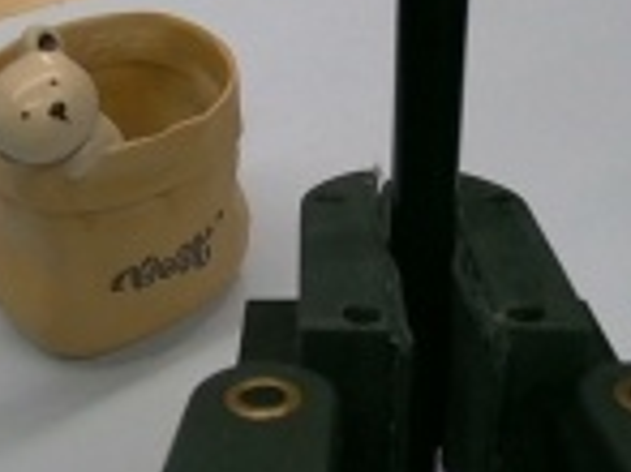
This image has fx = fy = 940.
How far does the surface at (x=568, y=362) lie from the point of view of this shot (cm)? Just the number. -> 8.0
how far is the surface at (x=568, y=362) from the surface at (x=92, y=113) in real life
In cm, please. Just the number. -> 17.2
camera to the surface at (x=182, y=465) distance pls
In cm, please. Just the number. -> 6.5
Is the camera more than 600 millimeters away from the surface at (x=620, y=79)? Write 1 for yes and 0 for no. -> 0
